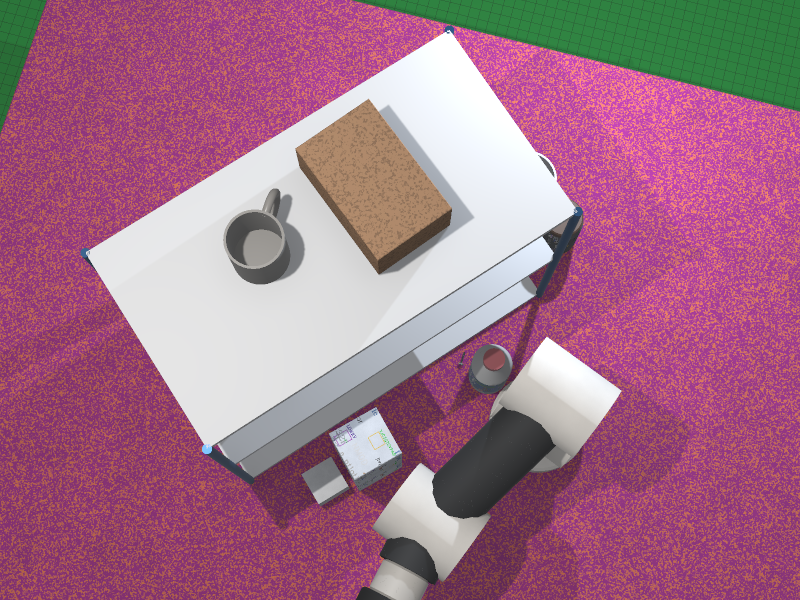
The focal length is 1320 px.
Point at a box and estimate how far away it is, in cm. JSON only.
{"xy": [367, 449], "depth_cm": 171.8}
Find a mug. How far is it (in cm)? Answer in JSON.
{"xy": [258, 243], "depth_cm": 152.5}
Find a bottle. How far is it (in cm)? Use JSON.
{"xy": [490, 369], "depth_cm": 180.8}
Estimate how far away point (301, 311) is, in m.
1.512
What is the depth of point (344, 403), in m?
1.924
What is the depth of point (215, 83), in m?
2.041
